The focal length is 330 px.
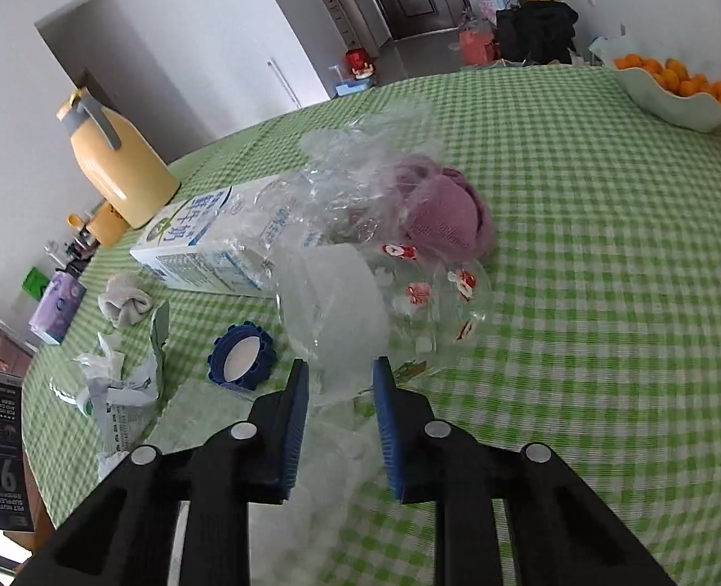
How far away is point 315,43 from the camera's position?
2.238m

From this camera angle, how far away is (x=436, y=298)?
163 mm

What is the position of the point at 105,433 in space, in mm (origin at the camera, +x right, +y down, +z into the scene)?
(-210, 121, 199)

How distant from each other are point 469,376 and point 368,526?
97 mm

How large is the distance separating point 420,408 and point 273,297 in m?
0.196

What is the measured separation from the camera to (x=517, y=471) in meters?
0.067

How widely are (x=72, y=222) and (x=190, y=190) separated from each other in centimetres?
203.6

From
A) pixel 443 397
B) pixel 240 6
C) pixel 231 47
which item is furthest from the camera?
pixel 231 47

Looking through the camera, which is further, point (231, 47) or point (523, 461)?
point (231, 47)

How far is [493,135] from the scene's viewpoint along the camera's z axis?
0.947ft

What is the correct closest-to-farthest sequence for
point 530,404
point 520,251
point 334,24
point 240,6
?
point 530,404
point 520,251
point 240,6
point 334,24

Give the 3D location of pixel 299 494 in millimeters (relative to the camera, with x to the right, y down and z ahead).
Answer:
(-33, 114, 161)

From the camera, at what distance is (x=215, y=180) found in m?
0.505

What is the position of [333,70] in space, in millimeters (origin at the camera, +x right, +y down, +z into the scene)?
(-215, -1957, 2455)

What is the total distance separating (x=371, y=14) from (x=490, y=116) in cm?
425.3

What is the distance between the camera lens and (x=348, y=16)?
9.066ft

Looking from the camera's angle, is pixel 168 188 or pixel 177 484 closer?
pixel 177 484

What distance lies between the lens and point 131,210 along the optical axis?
0.522 meters

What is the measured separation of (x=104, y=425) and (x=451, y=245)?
304mm

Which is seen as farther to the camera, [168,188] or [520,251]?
[168,188]

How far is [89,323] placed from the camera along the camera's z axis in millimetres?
414

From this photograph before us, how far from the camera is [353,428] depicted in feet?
0.575

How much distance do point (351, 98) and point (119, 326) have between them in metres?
0.490
